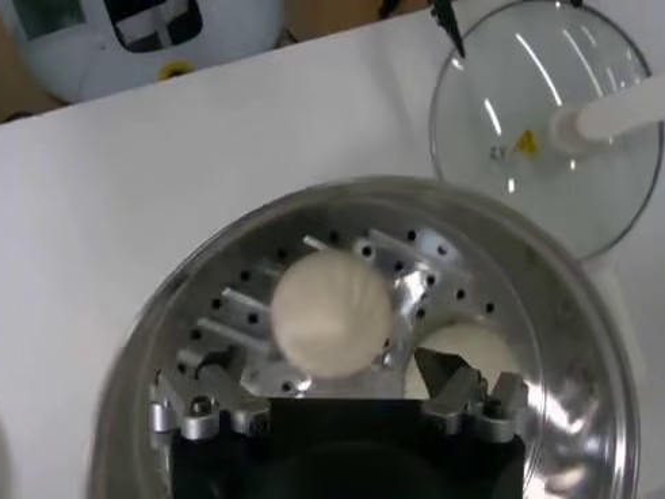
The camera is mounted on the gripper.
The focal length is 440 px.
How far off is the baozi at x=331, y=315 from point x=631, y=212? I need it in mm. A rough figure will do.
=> 458 millimetres.
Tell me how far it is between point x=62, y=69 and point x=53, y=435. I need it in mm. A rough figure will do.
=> 767 millimetres.
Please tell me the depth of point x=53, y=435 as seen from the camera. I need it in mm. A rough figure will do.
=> 387 millimetres.
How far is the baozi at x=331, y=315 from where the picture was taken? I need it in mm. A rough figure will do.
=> 253 millimetres.
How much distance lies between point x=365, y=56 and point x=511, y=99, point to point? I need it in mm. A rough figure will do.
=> 171 millimetres.
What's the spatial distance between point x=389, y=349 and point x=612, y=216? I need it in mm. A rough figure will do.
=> 381 millimetres.
